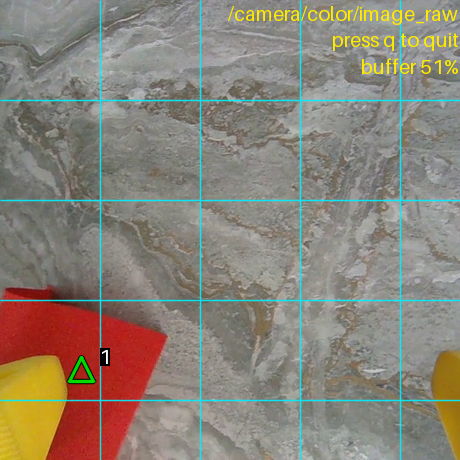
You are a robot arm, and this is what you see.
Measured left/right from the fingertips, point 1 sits 4.2 inches to the left.
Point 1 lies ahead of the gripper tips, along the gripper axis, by 4.3 inches.
